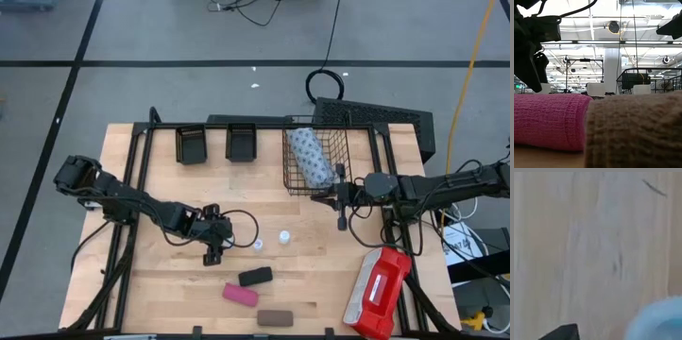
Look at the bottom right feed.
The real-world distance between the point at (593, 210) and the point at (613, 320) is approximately 49mm.
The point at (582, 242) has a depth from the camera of 158mm.
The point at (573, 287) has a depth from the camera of 154mm.
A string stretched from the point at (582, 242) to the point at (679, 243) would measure 42mm.
